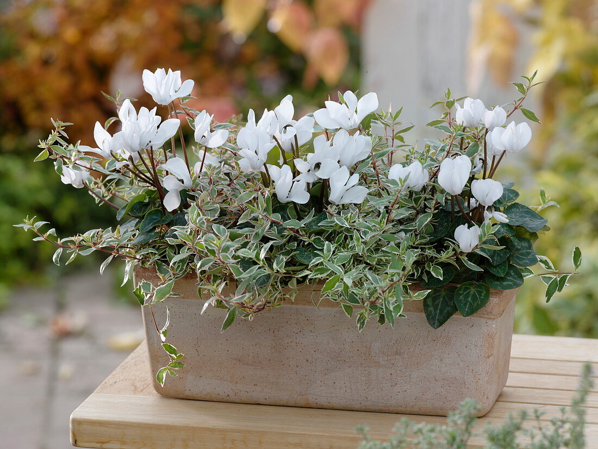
Estimate the distance between the camera and the terracotta planter box at pixel (332,355). Measure in cm. Roughly is fine.
98 centimetres
Checking: how far is the white cyclamen flower at pixel (346,111) from my camera right now? Measure in cm. Roughly is fine.
93 centimetres
Work out how far the point at (566,385) is from the camera's viewpoint. Measure in cm. Roughly is fine.
106 centimetres
How far is the white cyclamen flower at pixel (346,111) from the terracotta planter box at pixel (332,355)? Measure in cm. Roughly is fine.
24 centimetres
need distance the point at (553,380) to the point at (329,360)
Measure in cm. Roughly is fine.
27 centimetres
